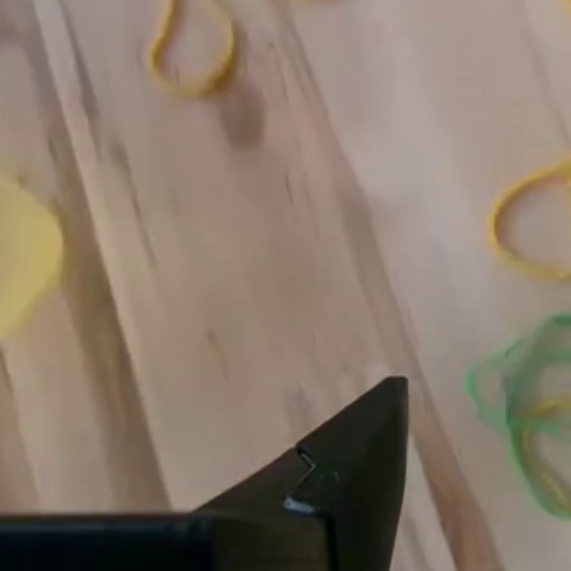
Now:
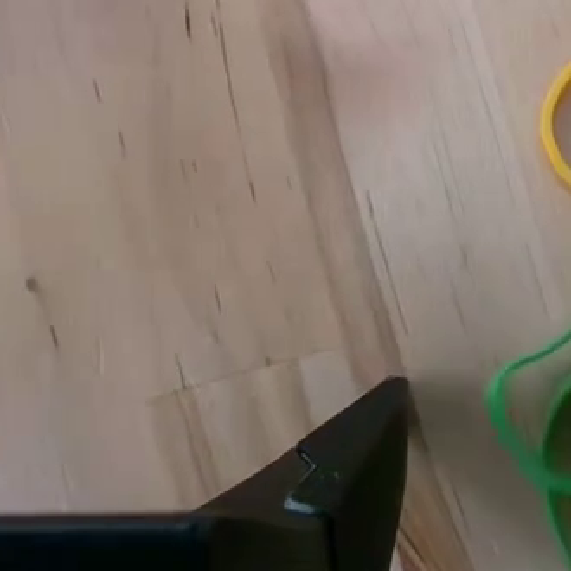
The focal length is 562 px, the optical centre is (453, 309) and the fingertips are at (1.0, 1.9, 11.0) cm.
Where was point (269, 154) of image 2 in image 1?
[338, 256]
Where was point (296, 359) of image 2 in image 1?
[360, 367]
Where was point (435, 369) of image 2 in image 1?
[437, 369]
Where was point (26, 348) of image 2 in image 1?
[209, 373]
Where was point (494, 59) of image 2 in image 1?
[459, 195]
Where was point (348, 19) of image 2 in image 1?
[380, 186]
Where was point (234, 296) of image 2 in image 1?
[322, 334]
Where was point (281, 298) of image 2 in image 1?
[349, 334]
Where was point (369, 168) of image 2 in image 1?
[394, 260]
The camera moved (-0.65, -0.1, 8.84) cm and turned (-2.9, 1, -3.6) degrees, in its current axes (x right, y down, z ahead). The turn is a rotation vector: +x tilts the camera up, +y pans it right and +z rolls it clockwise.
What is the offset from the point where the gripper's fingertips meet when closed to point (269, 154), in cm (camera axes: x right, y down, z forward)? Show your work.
Match in image 1: (338, 256)
Lens distortion: small
Corrected for the turn = (338, 256) rotated by (2.9, -1, 3.6) degrees = (331, 219)
Disparity in y = 219 − 154 = 65 px
Pixels from centre = 219 − 309 = -90 px
Depth = (focal length × move down − pixels from centre × move ahead) / disparity = (562 × (-0.1) − (-90) × 8.84) / 65 = (-56.2 − (-795.6)) / 65 = 739.4 / 65 = 11.4 cm
Right of the camera = (x − centre x) × depth / focal length = (269 − 453) × 11.4 / 562 = -3.7 cm
Down from the camera = (y − centre y) × depth / focal length = (154 − 309) × 11.4 / 562 = -3.1 cm
From the fingertips = (right, down, depth) − fingertips = (-3.7, -3.1, 11.4) − (1.0, 1.9, 11.0) = (-4.7, -5.0, 0.4) cm
Between the fingers? no
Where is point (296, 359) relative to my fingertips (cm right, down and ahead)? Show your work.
Match in image 1: (360, 367)
Lens distortion: small
Corrected for the turn = (360, 367) rotated by (2.9, -1, 3.6) degrees = (348, 332)
Disparity in x = 348 − 296 = 52 px
Pixels from centre = 348 − 453 = -105 px
Depth = (focal length × move right − pixels from centre × move ahead) / disparity = (562 × (-0.65) − (-105) × 8.84) / 52 = (-365.3 − (-928.2)) / 52 = 562.9 / 52 = 10.8 cm
Right of the camera = (x − centre x) × depth / focal length = (296 − 453) × 10.8 / 562 = -3.0 cm
Down from the camera = (y − centre y) × depth / focal length = (359 − 309) × 10.8 / 562 = 1.0 cm
From the fingertips = (right, down, depth) − fingertips = (-3.0, 1.0, 10.8) − (1.0, 1.9, 11.0) = (-4.0, -0.9, -0.2) cm
Between the fingers? maybe
